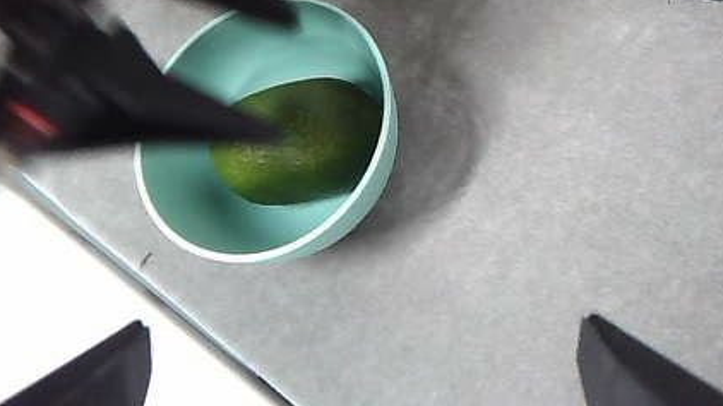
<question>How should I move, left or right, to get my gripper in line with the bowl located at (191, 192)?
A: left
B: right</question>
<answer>A</answer>
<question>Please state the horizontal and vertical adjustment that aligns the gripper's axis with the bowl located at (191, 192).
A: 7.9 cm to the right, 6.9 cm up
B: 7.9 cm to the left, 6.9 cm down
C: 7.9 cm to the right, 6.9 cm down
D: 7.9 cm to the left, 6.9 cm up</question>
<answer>B</answer>
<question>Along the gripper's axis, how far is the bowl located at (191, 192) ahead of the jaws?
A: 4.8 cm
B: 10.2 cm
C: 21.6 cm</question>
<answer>C</answer>
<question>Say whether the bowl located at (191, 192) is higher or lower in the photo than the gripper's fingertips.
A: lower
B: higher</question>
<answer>B</answer>
